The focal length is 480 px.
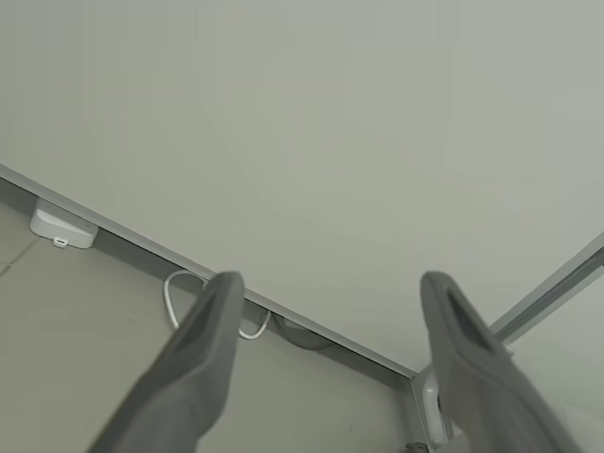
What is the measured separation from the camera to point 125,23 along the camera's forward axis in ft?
2.013

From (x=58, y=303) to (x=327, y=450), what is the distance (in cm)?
46.7

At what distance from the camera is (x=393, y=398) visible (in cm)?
95.1

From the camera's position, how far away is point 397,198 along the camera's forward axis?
0.722m

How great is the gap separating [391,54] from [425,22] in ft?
0.183

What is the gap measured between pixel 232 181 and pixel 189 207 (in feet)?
0.274

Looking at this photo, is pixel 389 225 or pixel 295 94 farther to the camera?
pixel 389 225

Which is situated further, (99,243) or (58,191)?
(99,243)

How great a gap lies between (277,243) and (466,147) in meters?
0.326

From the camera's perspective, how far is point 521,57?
0.605 meters

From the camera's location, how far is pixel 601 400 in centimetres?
94.9

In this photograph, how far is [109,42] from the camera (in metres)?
0.626

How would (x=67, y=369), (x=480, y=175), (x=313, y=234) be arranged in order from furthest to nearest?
(x=313, y=234), (x=480, y=175), (x=67, y=369)

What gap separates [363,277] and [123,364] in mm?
391

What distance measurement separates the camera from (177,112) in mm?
669

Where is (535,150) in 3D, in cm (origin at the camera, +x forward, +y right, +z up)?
(67.1, 34.2, 11.3)

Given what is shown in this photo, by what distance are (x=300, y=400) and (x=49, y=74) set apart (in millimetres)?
612

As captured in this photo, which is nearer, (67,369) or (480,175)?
(67,369)

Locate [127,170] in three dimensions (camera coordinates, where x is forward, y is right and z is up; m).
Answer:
(0.718, -0.249, 0.080)

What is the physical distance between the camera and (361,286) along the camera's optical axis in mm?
813

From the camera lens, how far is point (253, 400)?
0.755 m

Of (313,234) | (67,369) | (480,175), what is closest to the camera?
(67,369)

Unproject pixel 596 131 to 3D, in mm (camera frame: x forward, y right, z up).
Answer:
(651, 425, 138)
